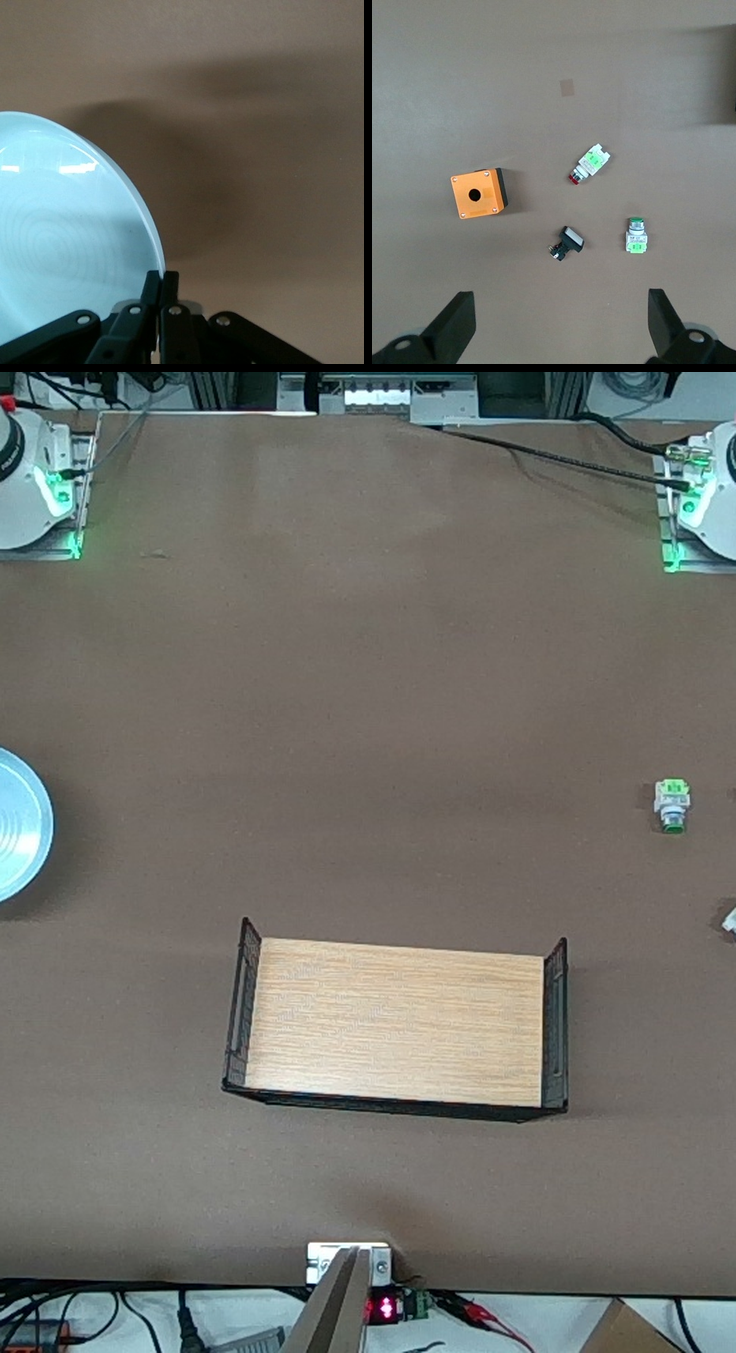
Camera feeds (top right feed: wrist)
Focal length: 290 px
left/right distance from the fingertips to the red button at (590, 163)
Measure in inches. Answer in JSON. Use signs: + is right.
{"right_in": 1}
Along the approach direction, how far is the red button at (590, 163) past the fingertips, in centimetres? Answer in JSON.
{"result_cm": 38}
